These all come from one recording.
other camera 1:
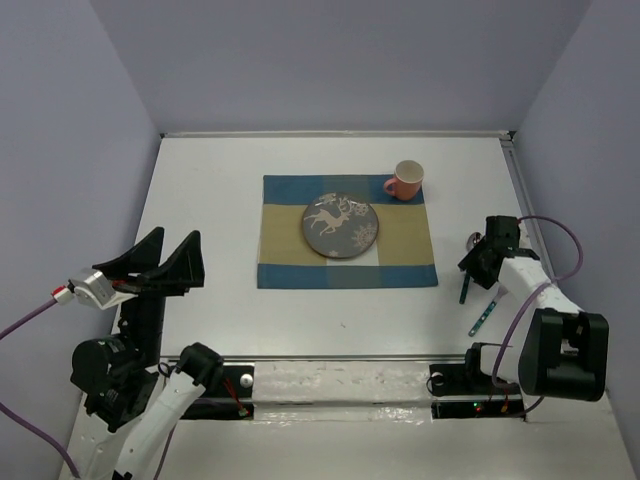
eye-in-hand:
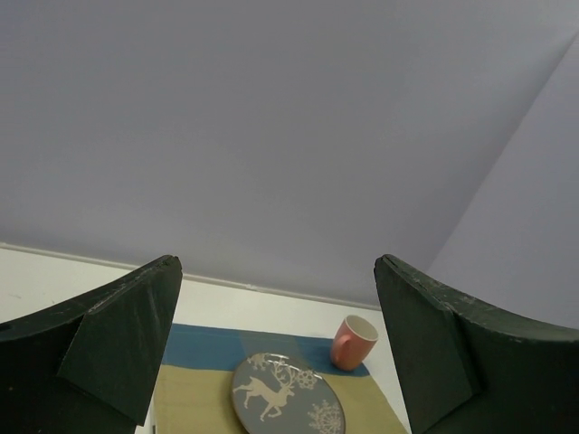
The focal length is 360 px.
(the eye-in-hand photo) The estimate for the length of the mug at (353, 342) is 11.7 cm.
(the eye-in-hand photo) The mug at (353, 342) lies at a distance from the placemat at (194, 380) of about 32.2 cm.
